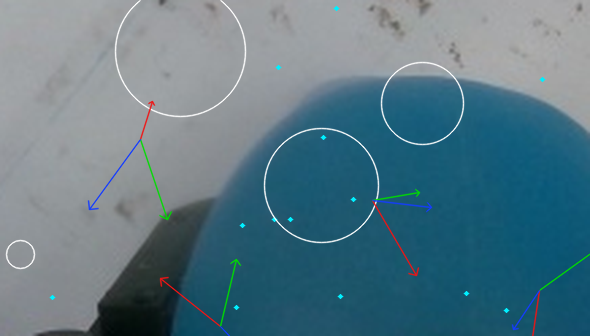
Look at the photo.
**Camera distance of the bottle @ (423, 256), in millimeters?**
68

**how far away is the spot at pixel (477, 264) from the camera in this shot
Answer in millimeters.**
68

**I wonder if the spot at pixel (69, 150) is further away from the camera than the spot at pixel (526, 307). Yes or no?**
Yes

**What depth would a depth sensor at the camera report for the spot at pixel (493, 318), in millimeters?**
65

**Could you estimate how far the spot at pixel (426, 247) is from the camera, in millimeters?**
68

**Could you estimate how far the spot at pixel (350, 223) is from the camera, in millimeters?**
71

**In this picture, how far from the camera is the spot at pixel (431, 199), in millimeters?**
72

